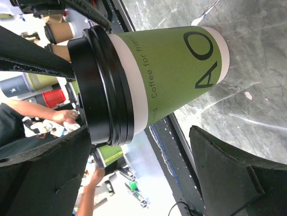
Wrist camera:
I need to move sideways to line up with the cup at (179, 63), and the move is 2.9 centimeters right.
Looking down the gripper's axis, the fingertips are behind the cup at (179, 63) by 2.3 centimeters.
